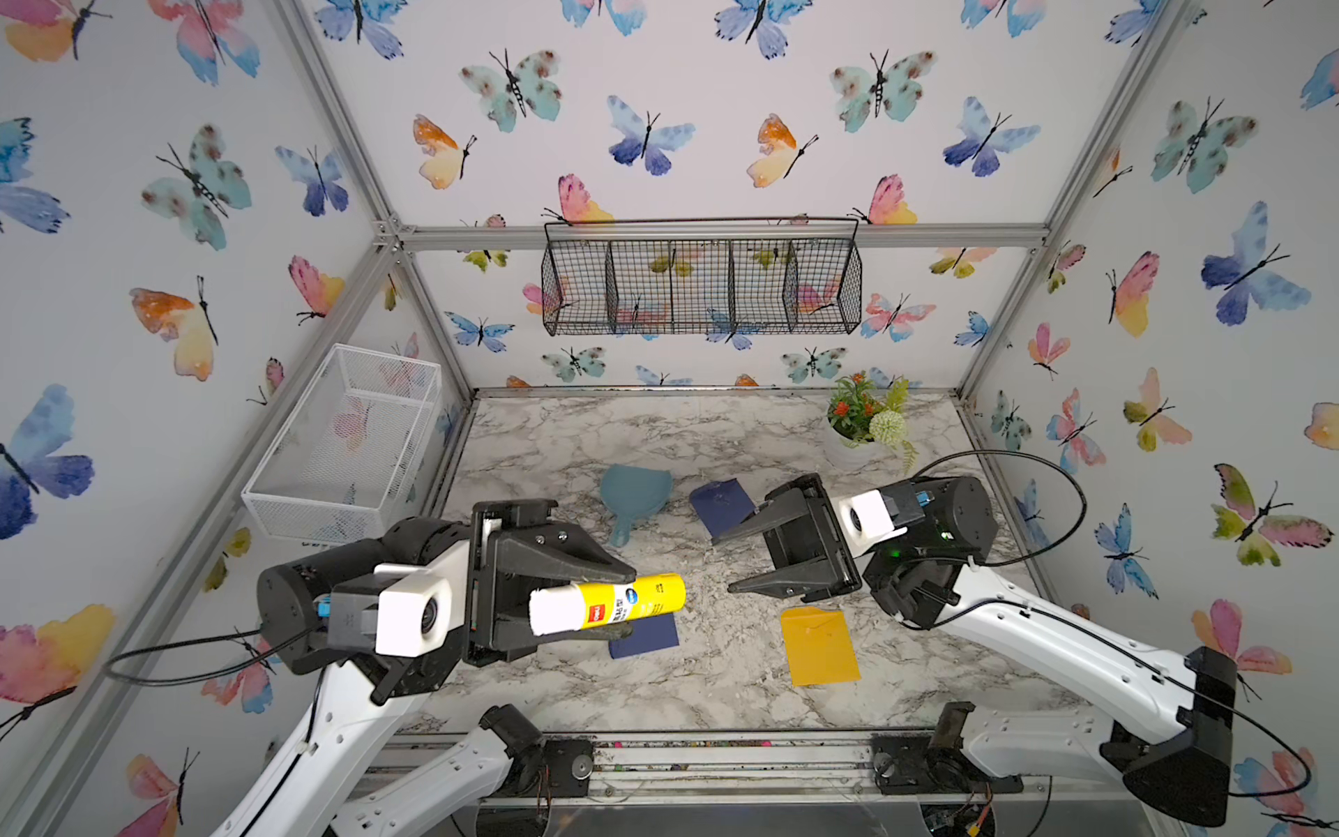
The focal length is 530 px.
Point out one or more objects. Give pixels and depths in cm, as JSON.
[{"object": "yellow envelope", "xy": [821, 650], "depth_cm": 86.6}, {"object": "aluminium base rail", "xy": [667, 768], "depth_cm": 76.5}, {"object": "artificial flowers in white pot", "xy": [859, 413], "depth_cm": 99.1}]
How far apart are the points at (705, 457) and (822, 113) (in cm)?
64.9
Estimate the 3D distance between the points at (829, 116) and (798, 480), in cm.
67.5
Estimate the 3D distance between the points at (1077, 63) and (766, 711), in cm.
107.0
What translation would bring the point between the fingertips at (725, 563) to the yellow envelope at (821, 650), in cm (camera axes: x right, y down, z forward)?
18.8, 24.9, 46.3
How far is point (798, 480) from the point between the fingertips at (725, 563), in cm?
10.0
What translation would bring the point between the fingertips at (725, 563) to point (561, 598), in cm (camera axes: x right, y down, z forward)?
-11.5, 1.4, -4.5
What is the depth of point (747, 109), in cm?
82.6
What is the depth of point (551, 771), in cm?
74.6
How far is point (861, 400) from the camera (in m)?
0.990
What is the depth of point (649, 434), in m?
1.161
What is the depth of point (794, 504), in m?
0.421
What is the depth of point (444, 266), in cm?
102.6
